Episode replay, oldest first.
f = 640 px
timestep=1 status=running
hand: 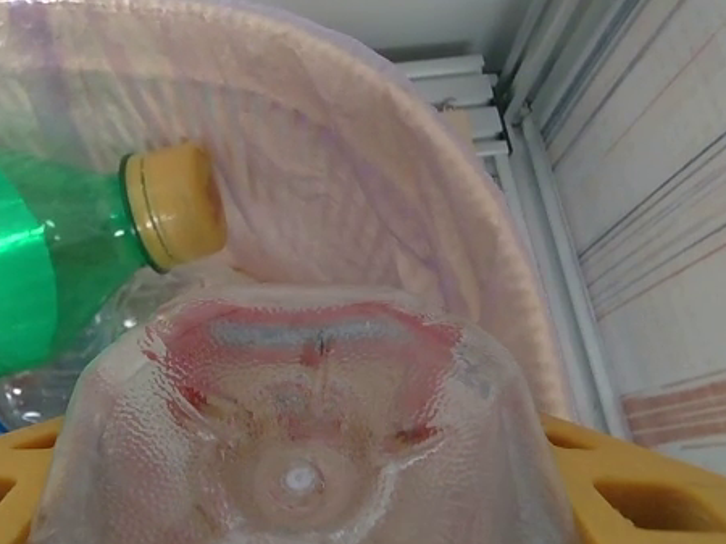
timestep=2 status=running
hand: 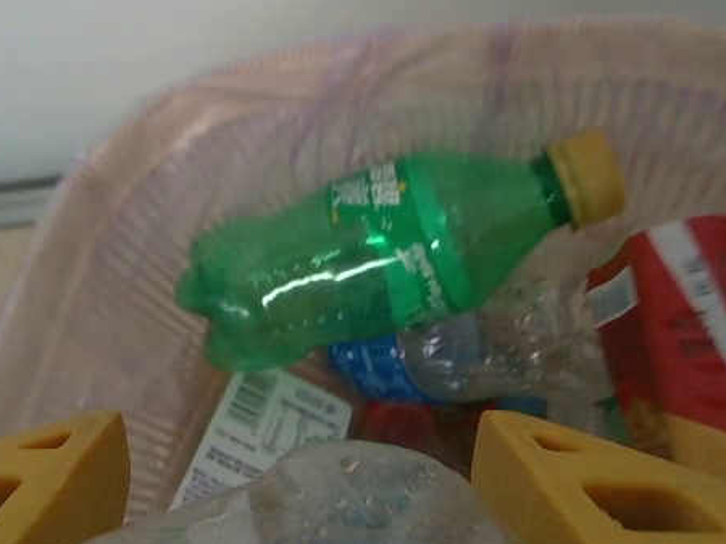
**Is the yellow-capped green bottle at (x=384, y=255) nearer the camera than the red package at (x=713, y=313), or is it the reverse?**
red package

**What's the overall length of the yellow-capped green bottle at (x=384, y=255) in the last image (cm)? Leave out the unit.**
16.1

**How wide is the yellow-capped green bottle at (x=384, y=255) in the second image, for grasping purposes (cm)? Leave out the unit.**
5.7

